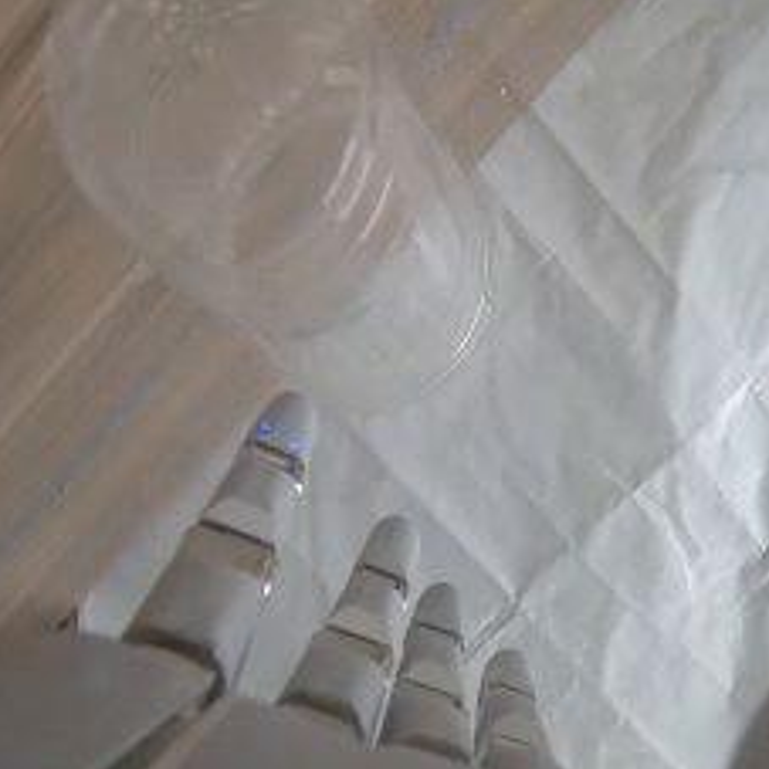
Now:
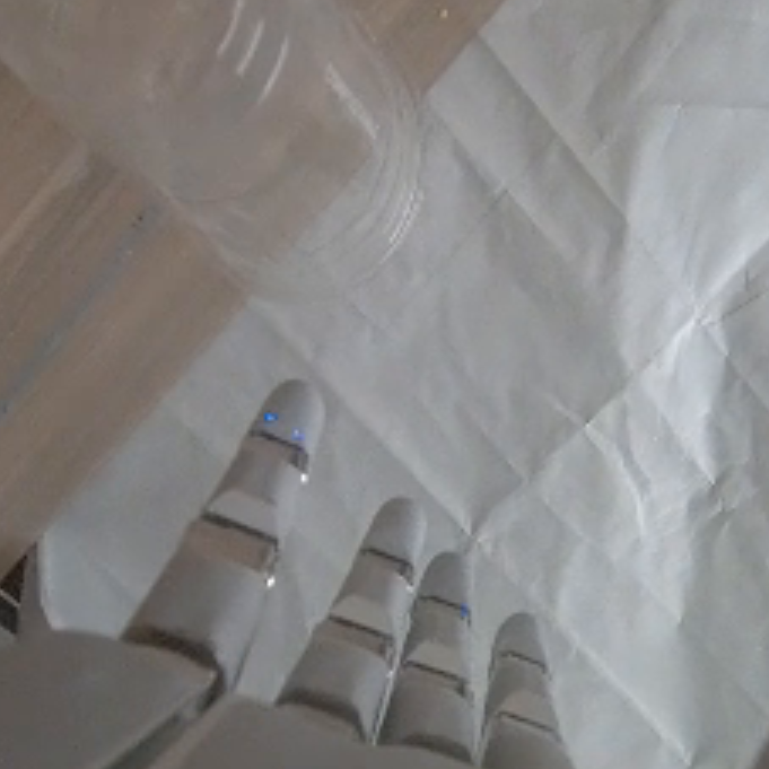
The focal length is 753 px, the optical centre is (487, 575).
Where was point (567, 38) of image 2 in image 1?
[619, 110]
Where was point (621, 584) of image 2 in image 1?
[670, 652]
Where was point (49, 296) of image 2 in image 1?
[113, 383]
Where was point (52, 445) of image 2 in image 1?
[101, 517]
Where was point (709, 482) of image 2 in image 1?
[761, 549]
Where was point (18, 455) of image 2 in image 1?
[69, 531]
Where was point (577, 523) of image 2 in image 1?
[625, 590]
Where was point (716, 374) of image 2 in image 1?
out of view
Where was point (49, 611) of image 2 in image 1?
hidden
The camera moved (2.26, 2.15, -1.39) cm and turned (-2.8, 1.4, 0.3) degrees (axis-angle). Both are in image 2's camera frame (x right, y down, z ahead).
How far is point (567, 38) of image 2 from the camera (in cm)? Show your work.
Same point in image 1: (619, 110)
Lens distortion: small, but non-square pixels can throw off triangulation
Estimated depth ~ 53.9 cm
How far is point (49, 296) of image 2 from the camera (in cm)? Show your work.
Same point in image 1: (113, 383)
Lens distortion: small, but non-square pixels can throw off triangulation
Estimated depth ~ 32.0 cm
